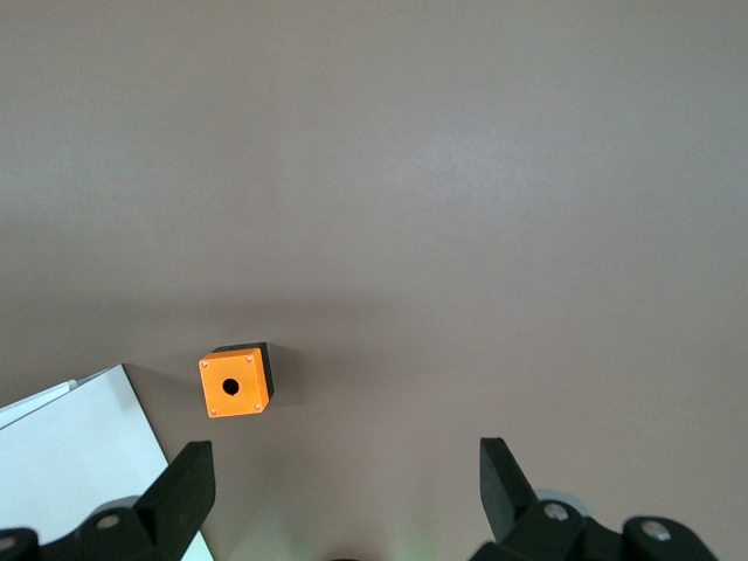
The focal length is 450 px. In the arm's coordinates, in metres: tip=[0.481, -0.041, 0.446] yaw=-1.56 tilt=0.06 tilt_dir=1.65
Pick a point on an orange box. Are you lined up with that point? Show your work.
Orange box: at (235, 373)
Going straight down, the gripper lands at: (384, 286)
Offset right in the picture: about -0.184 m
Offset up in the picture: about -0.101 m
Picture right, in the arm's axes = (cos(yaw), sin(yaw)) = (cos(-1.56), sin(-1.56)) = (0.011, -1.000)
Picture up, in the arm's axes = (-sin(yaw), cos(yaw)) = (1.000, 0.011)
Move = offset right * picture right + offset up * picture up = -0.184 * (0.011, -1.000) + (-0.101) * (1.000, 0.011) = (-0.103, 0.183) m
New position = tip + move = (0.481, -0.041) + (-0.103, 0.183) = (0.378, 0.142) m
Distance to move = sqrt((-0.103)^2 + 0.183^2) = 0.210 m
Lined up (within 0.02 m)? 0.210 >= 0.02, so no
